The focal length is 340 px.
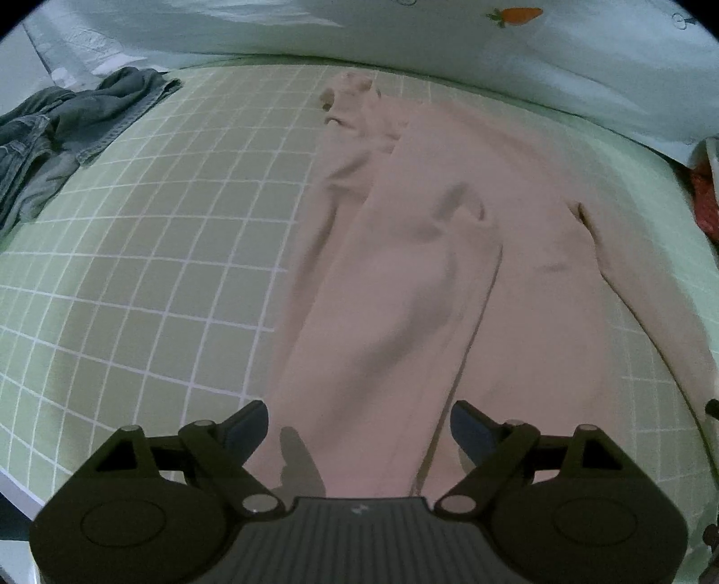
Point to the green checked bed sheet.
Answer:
[134,269]

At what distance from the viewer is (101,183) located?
0.927ft

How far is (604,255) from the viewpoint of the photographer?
0.267m

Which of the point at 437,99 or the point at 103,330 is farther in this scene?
the point at 437,99

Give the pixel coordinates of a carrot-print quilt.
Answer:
[449,35]

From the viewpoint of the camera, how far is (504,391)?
20.6 cm

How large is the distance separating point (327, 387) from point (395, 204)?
151 mm

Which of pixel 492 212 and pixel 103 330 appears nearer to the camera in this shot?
pixel 103 330

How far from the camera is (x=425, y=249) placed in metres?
0.245

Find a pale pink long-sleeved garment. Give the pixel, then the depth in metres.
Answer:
(427,269), 0.238 metres

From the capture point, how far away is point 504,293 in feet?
0.772

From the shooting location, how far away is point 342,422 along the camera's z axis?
0.641 feet

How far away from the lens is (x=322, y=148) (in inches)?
11.13

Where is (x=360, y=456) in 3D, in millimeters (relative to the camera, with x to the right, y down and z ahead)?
(0, 76, 188)

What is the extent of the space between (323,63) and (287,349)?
0.456m

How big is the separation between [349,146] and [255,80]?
0.816 feet

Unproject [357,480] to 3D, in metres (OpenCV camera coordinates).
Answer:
(-0.002, 0.089, 0.182)

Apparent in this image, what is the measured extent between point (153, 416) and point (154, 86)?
1.698 ft

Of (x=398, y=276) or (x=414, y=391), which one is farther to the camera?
(x=398, y=276)

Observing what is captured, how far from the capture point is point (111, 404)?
0.632 ft
